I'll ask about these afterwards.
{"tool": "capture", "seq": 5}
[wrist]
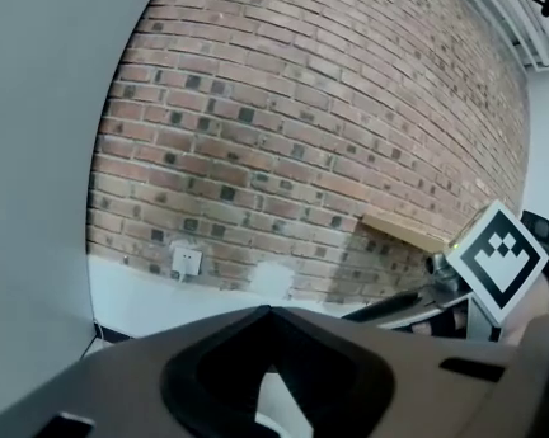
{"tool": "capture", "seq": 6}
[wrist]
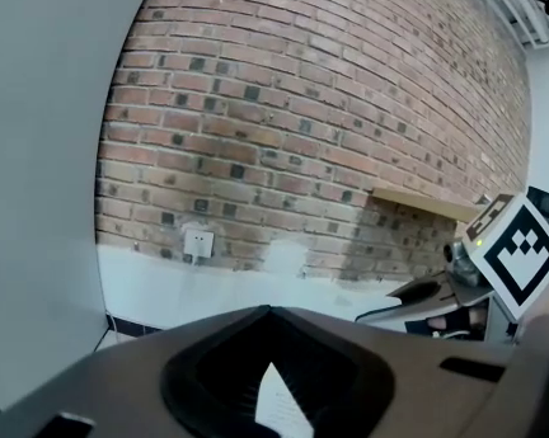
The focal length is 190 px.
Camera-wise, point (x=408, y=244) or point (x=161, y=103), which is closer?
Pretty sure it's point (x=161, y=103).

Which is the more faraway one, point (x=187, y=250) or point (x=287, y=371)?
Point (x=187, y=250), by depth.

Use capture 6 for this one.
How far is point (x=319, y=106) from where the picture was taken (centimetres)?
Estimated at 53.1 centimeters.

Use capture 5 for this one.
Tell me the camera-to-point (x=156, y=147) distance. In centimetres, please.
Estimated at 48.3 centimeters.

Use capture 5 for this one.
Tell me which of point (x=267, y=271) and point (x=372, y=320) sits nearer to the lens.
Point (x=372, y=320) is the nearer one.

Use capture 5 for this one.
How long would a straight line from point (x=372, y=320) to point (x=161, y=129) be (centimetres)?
I get 63.2 centimeters.

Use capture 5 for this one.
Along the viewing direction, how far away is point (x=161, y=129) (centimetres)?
47.3 centimeters from the camera.

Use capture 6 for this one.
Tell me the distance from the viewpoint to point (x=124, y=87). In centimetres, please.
Its depth is about 41.3 centimeters.

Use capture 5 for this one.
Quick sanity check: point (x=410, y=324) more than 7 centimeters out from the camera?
yep

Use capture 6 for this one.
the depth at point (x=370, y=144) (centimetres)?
Maybe 59.1 centimeters.

